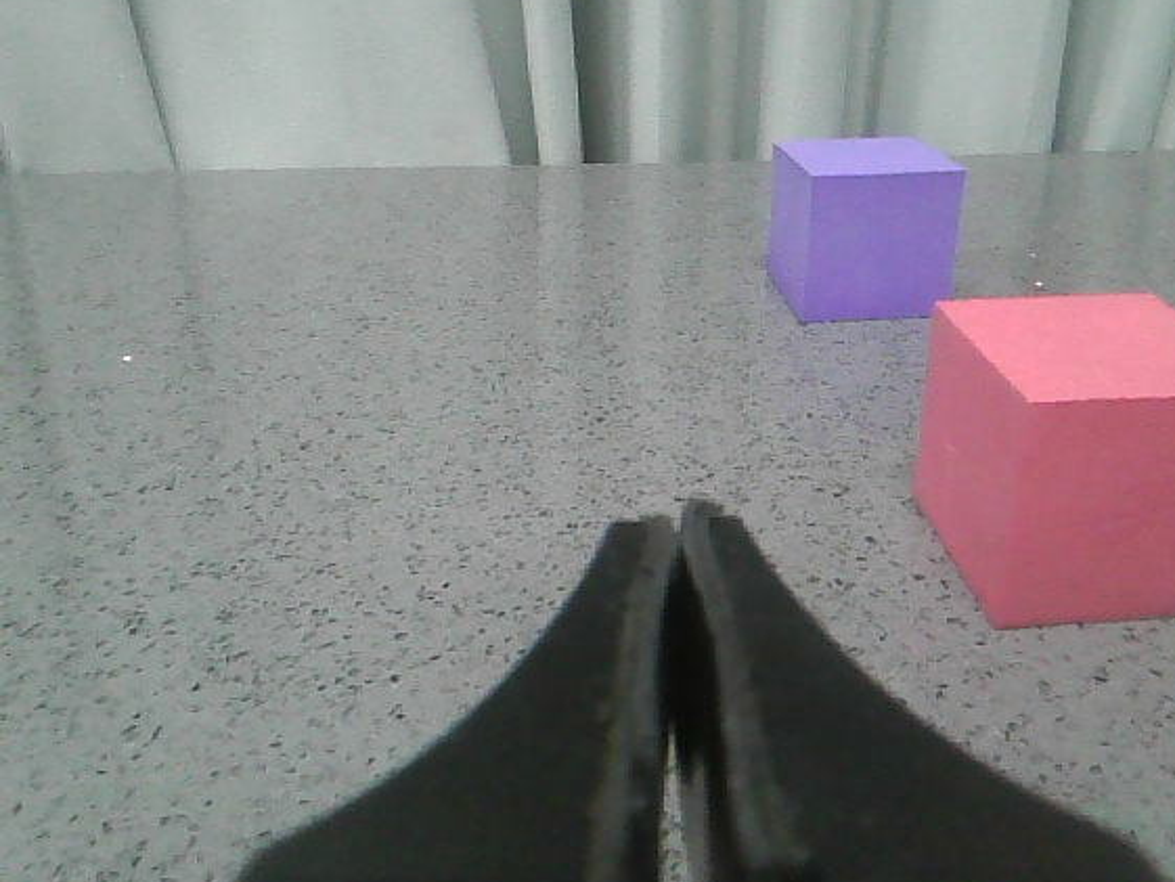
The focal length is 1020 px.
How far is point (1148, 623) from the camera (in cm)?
24.0
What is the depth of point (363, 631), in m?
0.237
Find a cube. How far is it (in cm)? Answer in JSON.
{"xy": [1100, 451], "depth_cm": 22.2}
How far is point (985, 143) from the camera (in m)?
0.676
